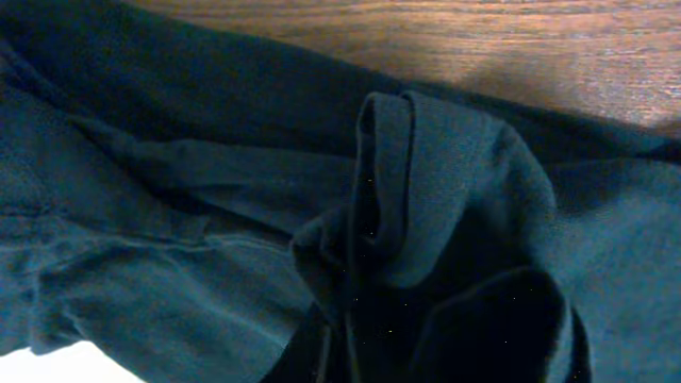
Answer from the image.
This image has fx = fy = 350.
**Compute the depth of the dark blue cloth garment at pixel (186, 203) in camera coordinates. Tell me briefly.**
Somewhere near 0.145 metres.

